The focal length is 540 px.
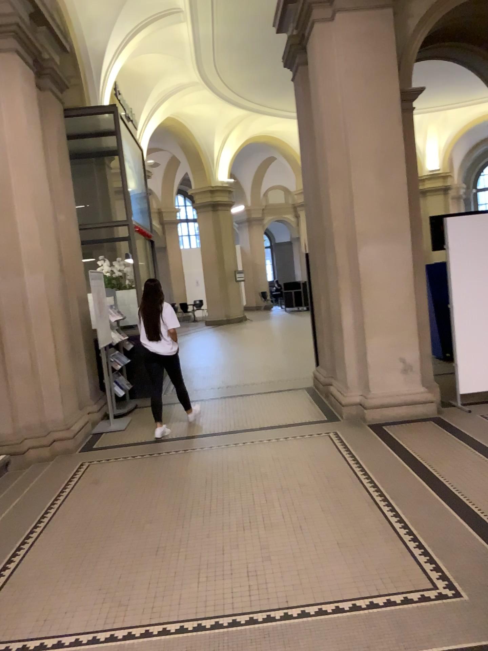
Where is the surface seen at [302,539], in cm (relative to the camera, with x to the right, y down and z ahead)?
(33, 125, 316)

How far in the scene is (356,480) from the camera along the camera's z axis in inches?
155

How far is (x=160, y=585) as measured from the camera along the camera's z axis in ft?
9.33

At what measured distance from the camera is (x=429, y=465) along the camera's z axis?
4039 mm

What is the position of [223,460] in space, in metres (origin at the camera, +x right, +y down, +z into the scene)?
(-0.18, 1.16, 4.62)

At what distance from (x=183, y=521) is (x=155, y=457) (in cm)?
138

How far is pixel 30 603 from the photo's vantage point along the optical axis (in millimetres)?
2805

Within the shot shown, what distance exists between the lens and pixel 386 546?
2.98 metres

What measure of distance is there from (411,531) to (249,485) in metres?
1.31

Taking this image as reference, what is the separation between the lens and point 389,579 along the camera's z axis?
2676 mm

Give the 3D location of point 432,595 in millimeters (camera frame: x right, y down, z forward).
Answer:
(866, 1255, 2516)

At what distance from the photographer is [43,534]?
11.8ft

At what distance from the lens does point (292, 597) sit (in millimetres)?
2621

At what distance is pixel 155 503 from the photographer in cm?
390

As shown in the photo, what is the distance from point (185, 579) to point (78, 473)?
2.16 meters
